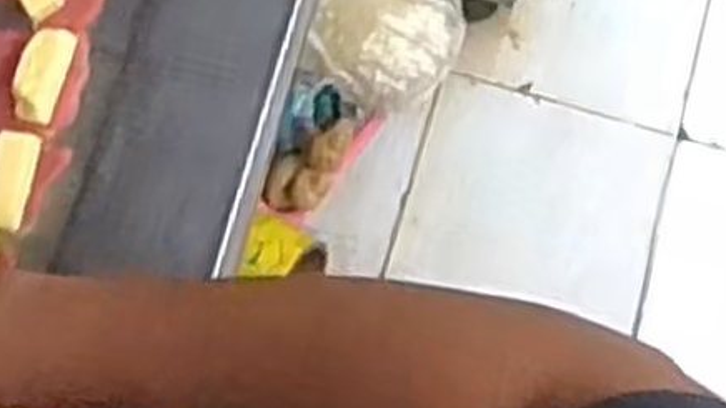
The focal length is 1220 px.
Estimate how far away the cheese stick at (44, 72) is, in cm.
60.5
